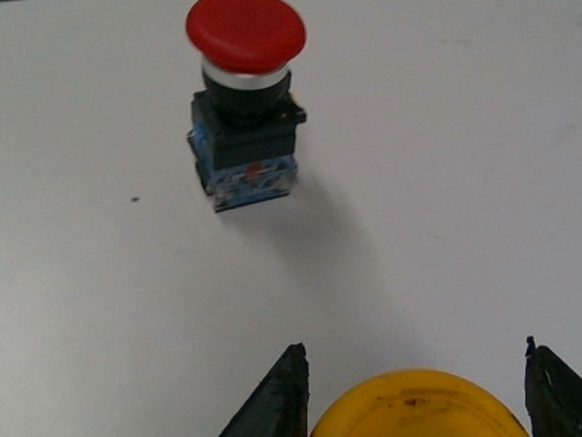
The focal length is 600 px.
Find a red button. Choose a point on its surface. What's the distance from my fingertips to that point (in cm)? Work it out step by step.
Where the fingertips would meet: pixel (399, 366), depth: about 10.0 cm
Red button: pixel (248, 32), depth: about 18.6 cm
Forward = object depth - fingertip depth = 18.6 - 10.0 = 8.6 cm
Right of the fingertips: about -4.1 cm
Down from the fingertips: about -8.6 cm
Total distance = sqrt(forward^2 + right^2 + down^2) = sqrt(8.6^2 + (-4.1)^2 + (-8.6)^2) = 12.8 cm
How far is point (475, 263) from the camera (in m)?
0.245
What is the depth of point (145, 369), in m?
0.193
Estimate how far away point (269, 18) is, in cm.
19.2
